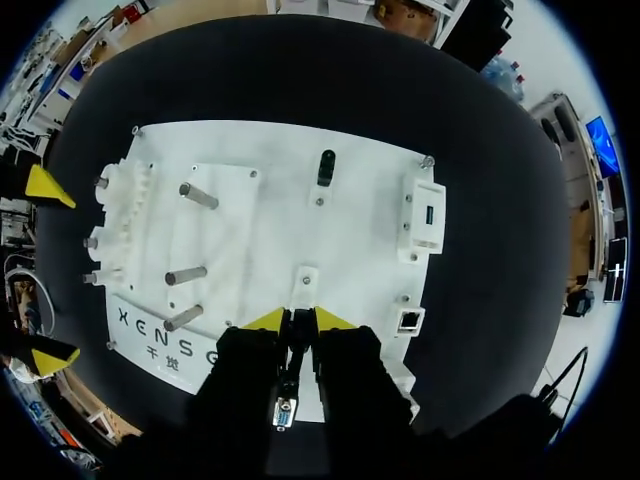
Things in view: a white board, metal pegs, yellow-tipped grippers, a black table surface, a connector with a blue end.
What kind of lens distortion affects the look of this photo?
It has a strong fisheye distortion, with straight edges bowed outward and dark corners.
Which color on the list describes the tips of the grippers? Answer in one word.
Yellow
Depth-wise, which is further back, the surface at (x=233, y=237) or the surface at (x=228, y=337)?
the surface at (x=233, y=237)
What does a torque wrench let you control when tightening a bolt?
It lets you control how much turning force is applied to the bolt.
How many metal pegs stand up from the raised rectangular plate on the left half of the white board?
Three metal pegs stand up from the raised plate.
